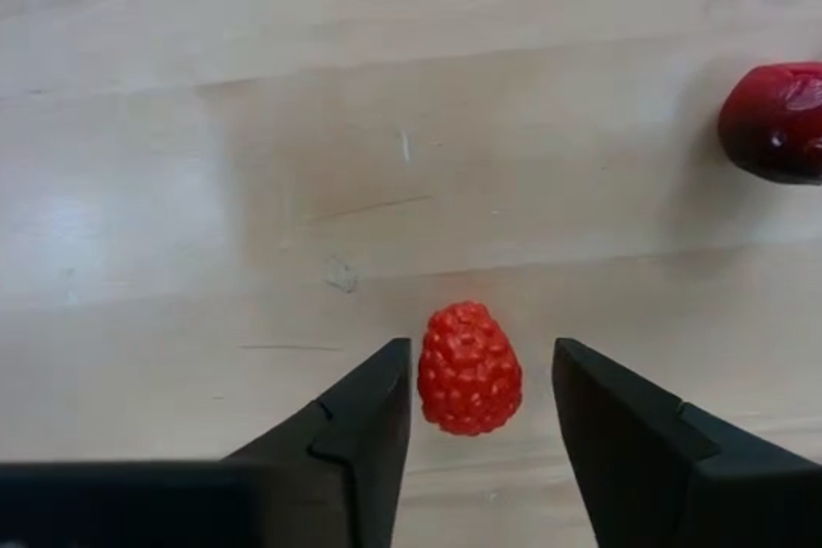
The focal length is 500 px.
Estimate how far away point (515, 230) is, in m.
0.103
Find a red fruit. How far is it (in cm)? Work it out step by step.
Position in the image: (802, 114)
Edges: (802, 63), (802, 183)
Apparent span = 183 - 63 = 120 px
Physical span ≈ 2.0 cm
Distance from the camera = focal length · physical span / apparent span = 500 · 2.0 / 120 = 8.3 cm
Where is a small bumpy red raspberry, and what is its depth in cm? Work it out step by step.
Position in the image: (468, 382)
Edges: (469, 302), (469, 434)
Apparent span = 434 - 302 = 132 px
Physical span ≈ 2.7 cm
Distance from the camera = focal length · physical span / apparent span = 500 · 2.7 / 132 = 10.2 cm
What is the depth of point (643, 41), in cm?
9.0
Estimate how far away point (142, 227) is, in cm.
10.3
